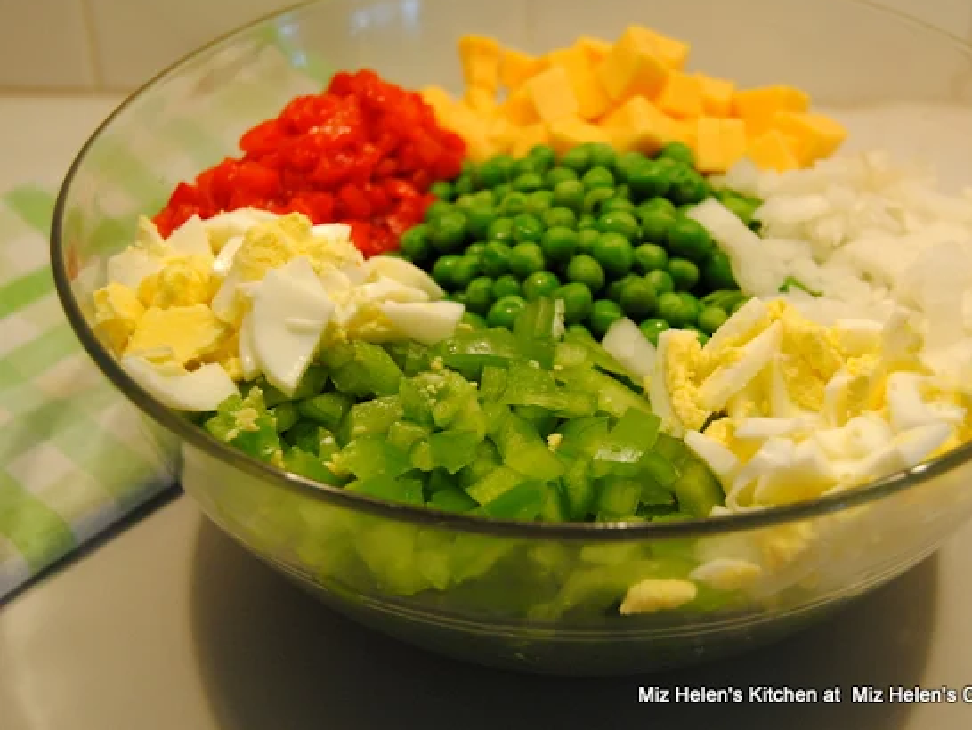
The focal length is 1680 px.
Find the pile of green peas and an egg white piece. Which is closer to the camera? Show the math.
Pile of green peas: at (579, 239), depth ~ 38.5 cm
Egg white piece: at (282, 324), depth ~ 32.1 cm
Comparison: 32.1 < 38.5
Closer to the camera: egg white piece
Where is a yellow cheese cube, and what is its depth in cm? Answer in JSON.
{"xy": [766, 105], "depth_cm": 42.2}
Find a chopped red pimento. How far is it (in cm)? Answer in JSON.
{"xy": [333, 164], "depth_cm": 39.1}
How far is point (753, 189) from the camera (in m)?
0.406
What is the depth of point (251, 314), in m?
0.322
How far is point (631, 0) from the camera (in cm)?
44.8
